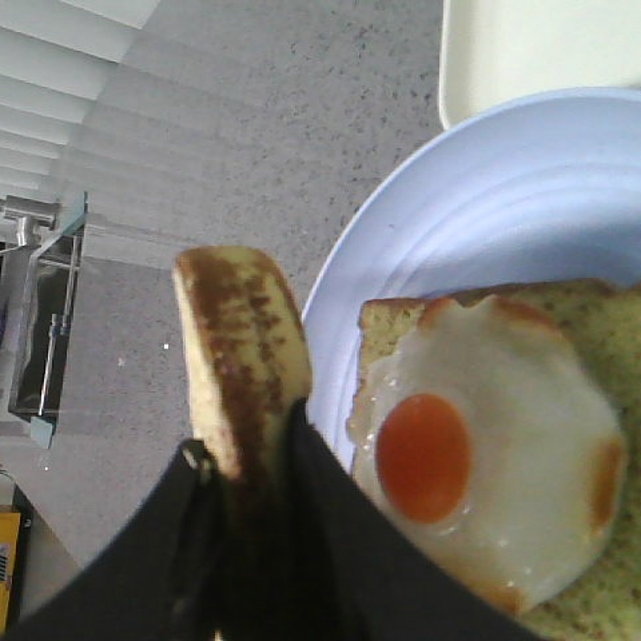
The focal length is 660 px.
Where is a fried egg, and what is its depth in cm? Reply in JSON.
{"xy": [492, 453], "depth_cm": 17.0}
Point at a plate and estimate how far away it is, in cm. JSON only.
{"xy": [548, 187], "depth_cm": 19.4}
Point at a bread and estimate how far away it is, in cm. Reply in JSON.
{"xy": [620, 327], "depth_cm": 15.6}
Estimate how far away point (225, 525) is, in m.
0.093
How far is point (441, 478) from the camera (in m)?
0.183
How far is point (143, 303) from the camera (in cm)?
57.6
